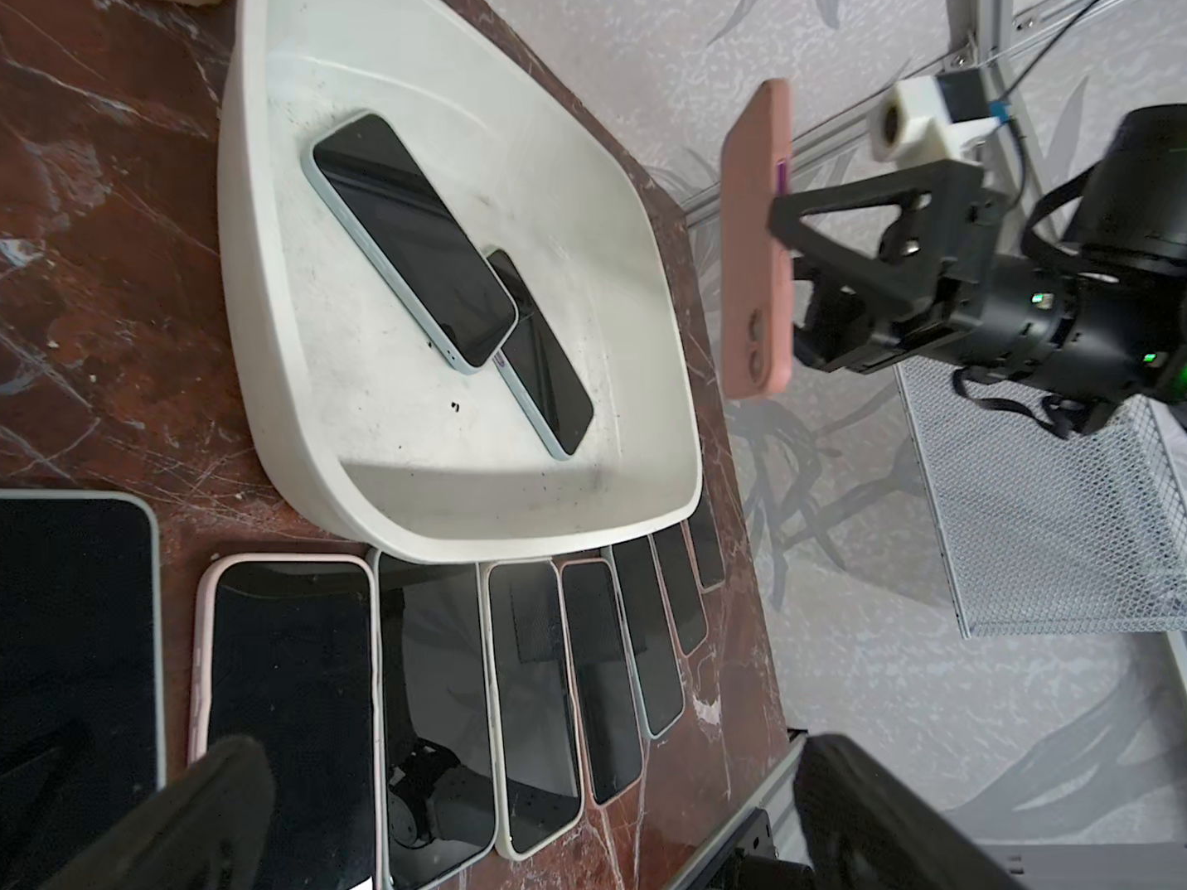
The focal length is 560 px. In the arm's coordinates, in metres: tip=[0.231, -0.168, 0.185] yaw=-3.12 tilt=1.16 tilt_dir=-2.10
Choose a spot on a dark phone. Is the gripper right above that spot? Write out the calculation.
Dark phone: pixel (293, 612)
Spot straight below the gripper: (156, 744)
Error right in the picture ~ 0.040 m
Error up in the picture ~ 0.046 m
Picture right, in the arm's axes = (cos(yaw), sin(yaw)) = (cos(-3.12), sin(-3.12)) = (-1.000, -0.022)
Picture up, in the arm's axes = (-sin(yaw), cos(yaw)) = (0.022, -1.000)
Move = error right * picture right + error up * picture up = 0.040 * (-1.000, -0.022) + 0.046 * (0.022, -1.000) = (-0.039, -0.047) m
New position = tip + move = (0.231, -0.168) + (-0.039, -0.047) = (0.192, -0.215) m
Length of the move = sqrt((-0.039)**2 + (-0.047)**2) = 0.061 m
Lined up (within 0.02 m)? 0.061 >= 0.02, so no
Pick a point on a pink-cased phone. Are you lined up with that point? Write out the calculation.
Pink-cased phone: pixel (758, 263)
Spot straight below the gripper: (156, 744)
Error right in the picture ~ 0.161 m
Error up in the picture ~ 0.206 m
Picture right, in the arm's axes = (cos(yaw), sin(yaw)) = (cos(-3.12), sin(-3.12)) = (-1.000, -0.022)
Picture up, in the arm's axes = (-sin(yaw), cos(yaw)) = (0.022, -1.000)
Move = error right * picture right + error up * picture up = 0.161 * (-1.000, -0.022) + 0.206 * (0.022, -1.000) = (-0.156, -0.210) m
New position = tip + move = (0.231, -0.168) + (-0.156, -0.210) = (0.075, -0.378) m
Length of the move = sqrt((-0.156)**2 + (-0.210)**2) = 0.262 m
Lined up (within 0.02 m)? 0.262 >= 0.02, so no
